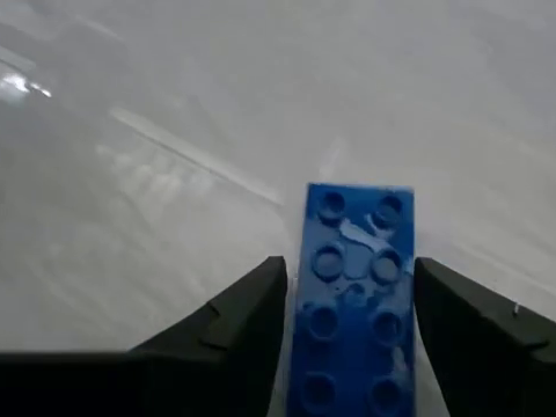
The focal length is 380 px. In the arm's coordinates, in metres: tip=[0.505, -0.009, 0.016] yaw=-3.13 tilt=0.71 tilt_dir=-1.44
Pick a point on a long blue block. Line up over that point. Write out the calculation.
Long blue block: at (352, 295)
Where the gripper would land: (356, 274)
Error right in the image ≈ -0.001 m
Error up in the image ≈ -0.007 m
Image right, in the arm's axes = (cos(yaw), sin(yaw)) = (cos(-3.13), sin(-3.13)) = (-1.000, -0.012)
Image up, in the arm's axes = (-sin(yaw), cos(yaw)) = (0.012, -1.000)
Move = error right × image right + error up × image up = -0.001 × (-1.000, -0.012) + (-0.007) × (0.012, -1.000) = (0.001, 0.007) m
Target = tip + move = (0.505, -0.009) + (0.001, 0.007) = (0.506, -0.002) m
Length of the move = √(0.001² + 0.007²) = 0.007 m
Lined up before moving (within 0.02 m)? 0.007 < 0.02, so yes
